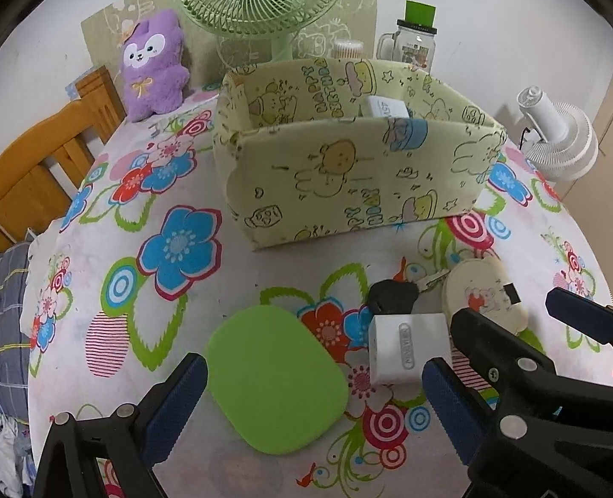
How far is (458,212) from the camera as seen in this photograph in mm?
201

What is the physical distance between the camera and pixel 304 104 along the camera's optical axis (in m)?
0.242

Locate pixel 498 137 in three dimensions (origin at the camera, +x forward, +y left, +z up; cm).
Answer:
(13.5, -13.2, 8.4)

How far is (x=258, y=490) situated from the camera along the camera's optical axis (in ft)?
0.338

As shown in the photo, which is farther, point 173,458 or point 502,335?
point 173,458

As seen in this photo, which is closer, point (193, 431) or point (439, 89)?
point (193, 431)

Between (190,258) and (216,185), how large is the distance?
0.282ft

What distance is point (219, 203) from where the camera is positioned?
0.757 ft

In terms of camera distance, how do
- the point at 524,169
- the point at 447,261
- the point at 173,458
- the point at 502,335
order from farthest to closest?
the point at 524,169
the point at 447,261
the point at 173,458
the point at 502,335

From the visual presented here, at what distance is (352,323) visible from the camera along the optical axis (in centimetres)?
16.4

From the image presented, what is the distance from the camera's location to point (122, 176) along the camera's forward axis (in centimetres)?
28.1

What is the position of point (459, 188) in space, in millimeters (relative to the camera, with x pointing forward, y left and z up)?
(173, -116, 50)

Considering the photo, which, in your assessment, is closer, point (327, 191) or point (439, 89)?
point (327, 191)

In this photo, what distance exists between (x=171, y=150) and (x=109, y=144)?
199 mm

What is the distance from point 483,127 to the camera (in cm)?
13.1

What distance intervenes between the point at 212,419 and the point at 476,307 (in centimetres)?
19.6

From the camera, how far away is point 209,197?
9.30 inches

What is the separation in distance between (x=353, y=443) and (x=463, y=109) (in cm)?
26.1

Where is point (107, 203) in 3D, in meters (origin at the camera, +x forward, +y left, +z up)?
(0.252, 0.245, 0.065)

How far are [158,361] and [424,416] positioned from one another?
184mm

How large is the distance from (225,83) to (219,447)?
26.1cm

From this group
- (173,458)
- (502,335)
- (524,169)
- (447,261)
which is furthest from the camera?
(524,169)

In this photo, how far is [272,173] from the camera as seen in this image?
0.136 meters
